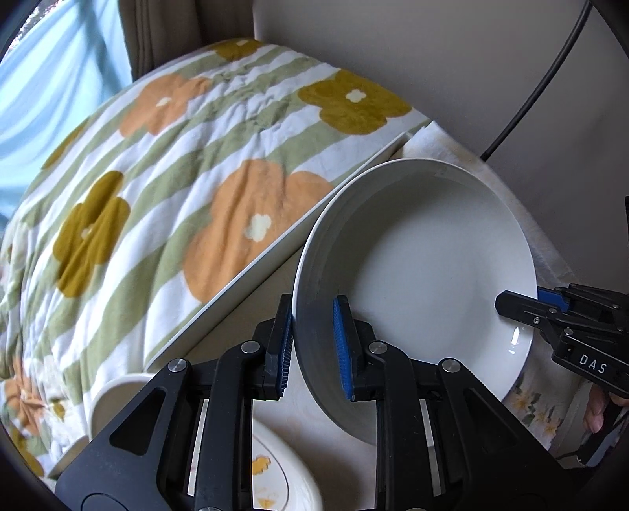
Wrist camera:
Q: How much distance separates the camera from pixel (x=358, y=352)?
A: ~3 in
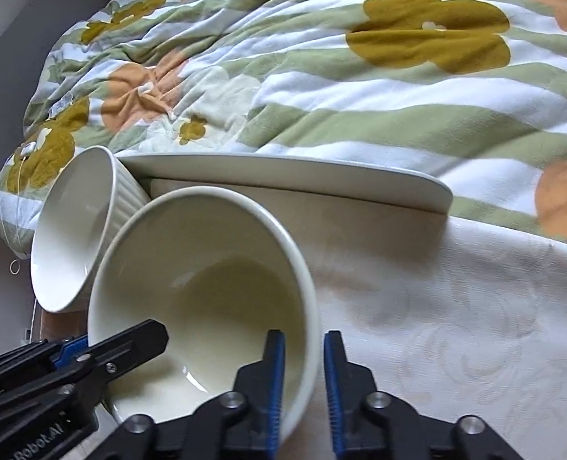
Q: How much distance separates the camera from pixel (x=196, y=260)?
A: ~6 in
